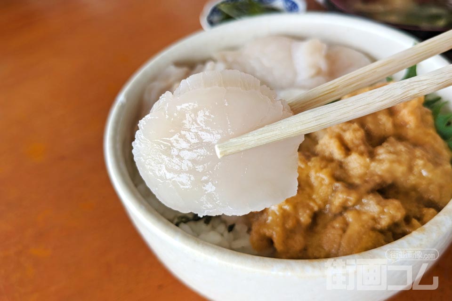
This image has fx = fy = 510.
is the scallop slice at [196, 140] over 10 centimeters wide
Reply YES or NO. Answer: NO
